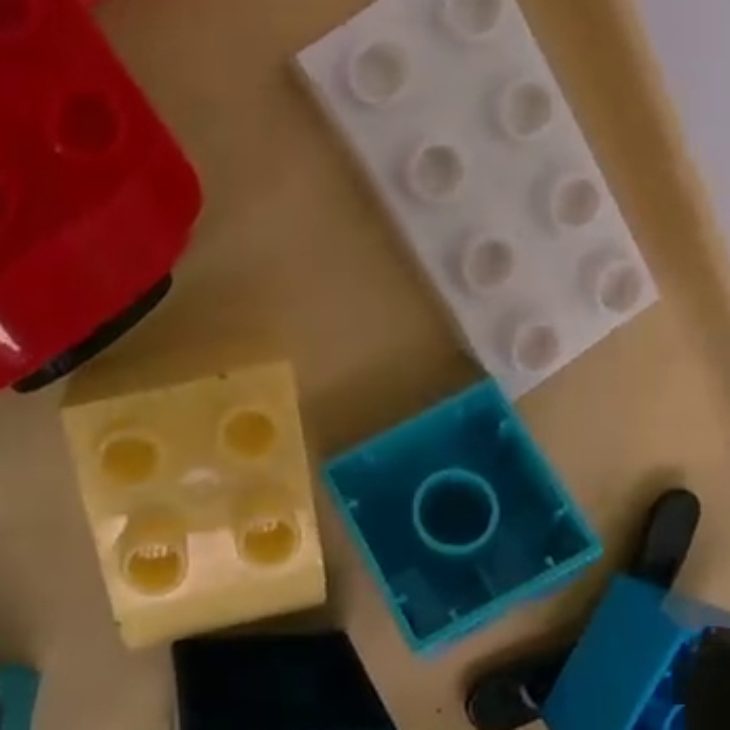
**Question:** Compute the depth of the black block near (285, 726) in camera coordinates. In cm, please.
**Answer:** ~12.6 cm

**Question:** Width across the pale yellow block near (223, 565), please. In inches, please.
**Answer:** ~1.3 in

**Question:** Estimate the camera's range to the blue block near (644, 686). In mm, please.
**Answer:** ~140 mm

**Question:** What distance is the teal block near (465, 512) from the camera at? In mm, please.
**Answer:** ~134 mm

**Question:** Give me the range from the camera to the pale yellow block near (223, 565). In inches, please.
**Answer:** ~4.9 in

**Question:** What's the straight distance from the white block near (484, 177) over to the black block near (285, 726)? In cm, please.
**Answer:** ~9.0 cm

